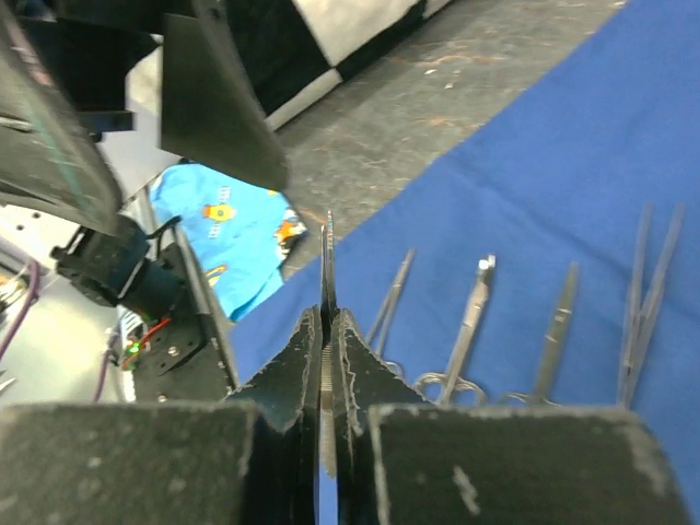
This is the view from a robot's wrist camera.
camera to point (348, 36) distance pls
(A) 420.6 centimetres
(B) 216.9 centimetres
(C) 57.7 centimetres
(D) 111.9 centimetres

C

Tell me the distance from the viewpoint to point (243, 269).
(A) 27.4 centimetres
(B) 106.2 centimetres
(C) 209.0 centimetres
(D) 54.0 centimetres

D

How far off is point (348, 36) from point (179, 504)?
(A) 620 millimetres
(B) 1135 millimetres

A

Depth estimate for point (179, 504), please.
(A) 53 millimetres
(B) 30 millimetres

B

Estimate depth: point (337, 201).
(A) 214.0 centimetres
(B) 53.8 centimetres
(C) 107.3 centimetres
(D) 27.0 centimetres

B

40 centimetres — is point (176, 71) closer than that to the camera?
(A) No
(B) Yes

B

